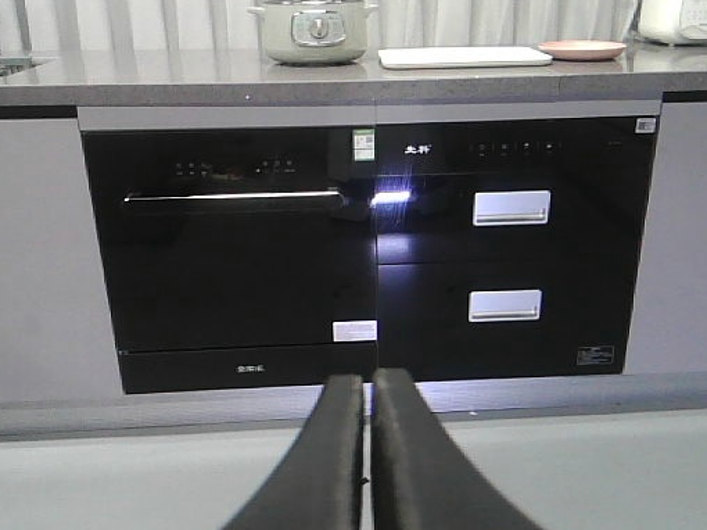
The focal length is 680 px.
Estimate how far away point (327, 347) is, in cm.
158.0
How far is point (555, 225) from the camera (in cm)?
148.8
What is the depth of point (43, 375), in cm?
155.4
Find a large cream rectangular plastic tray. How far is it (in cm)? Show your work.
Pixel: (444, 56)
Endpoints: (380, 59), (546, 54)
Apparent span = sqrt((546 - 380)^2 + (59 - 54)^2) = 166 px
Physical span: about 37.4 cm
Depth = focal length * physical span / apparent span = 680 * 37.4 / 166 = 153.2 cm
